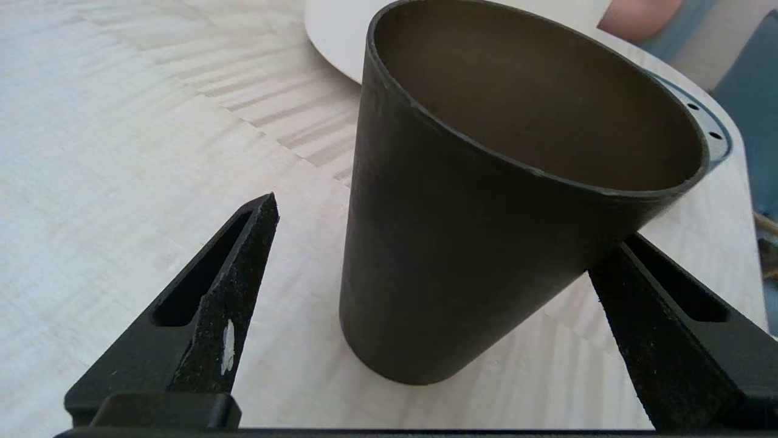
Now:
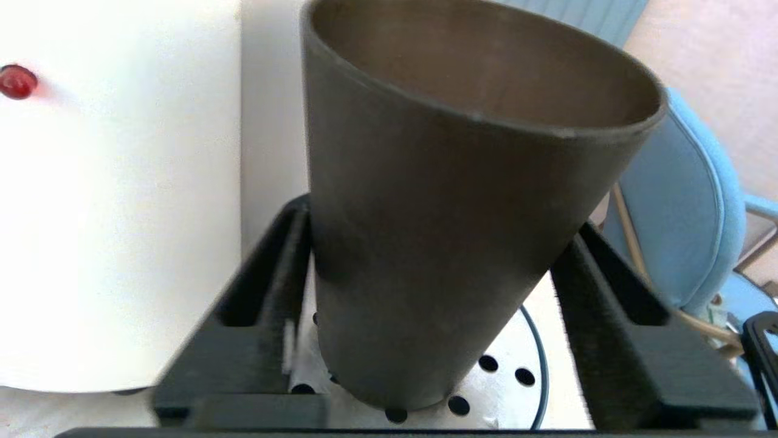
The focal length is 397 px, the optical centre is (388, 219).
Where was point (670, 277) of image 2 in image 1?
[754, 188]
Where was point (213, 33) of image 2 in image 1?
out of view
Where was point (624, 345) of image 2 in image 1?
on the gripper
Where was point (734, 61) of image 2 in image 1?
out of view
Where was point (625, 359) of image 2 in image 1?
on the gripper
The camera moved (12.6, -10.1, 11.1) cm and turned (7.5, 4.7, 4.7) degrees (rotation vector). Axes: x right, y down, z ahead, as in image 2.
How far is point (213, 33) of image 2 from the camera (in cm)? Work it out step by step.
Match in image 1: out of view, so can't triangulate
Depth ≈ 9.4 cm
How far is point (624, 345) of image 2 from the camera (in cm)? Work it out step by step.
Match in image 1: it moves with the camera, so can't triangulate
Depth ≈ 9.2 cm
